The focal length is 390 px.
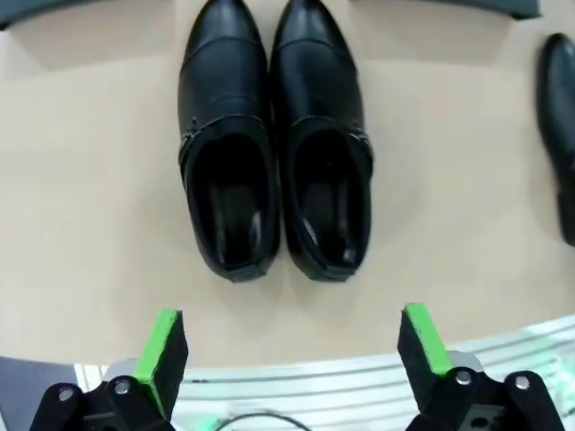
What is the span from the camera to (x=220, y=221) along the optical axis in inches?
11.91

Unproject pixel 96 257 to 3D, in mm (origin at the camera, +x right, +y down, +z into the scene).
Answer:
(-202, 45, 375)

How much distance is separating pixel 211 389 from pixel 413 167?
0.412 meters

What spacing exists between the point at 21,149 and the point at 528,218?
59.7cm

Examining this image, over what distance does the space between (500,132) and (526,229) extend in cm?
12.0

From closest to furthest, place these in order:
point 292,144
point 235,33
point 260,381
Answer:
point 292,144
point 235,33
point 260,381

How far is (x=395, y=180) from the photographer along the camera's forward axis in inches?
15.40

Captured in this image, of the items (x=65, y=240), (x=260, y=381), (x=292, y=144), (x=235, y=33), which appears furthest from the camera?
(x=260, y=381)

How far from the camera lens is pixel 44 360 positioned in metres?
0.375

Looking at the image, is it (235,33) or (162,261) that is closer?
(235,33)

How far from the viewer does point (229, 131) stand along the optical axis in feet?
0.898

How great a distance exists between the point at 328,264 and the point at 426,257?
0.154 meters

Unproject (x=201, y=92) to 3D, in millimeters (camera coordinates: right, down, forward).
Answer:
(-73, -103, 311)

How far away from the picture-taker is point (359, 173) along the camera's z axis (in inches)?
11.88

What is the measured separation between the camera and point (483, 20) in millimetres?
392

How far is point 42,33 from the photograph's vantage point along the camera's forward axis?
35.8cm

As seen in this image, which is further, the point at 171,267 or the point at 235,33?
the point at 171,267

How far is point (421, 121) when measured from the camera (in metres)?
0.391

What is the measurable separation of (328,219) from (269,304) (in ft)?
0.414

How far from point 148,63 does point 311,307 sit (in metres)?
0.308

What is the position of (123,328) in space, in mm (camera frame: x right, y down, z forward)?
(-176, 122, 380)

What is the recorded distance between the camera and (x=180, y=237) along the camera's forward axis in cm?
38.0
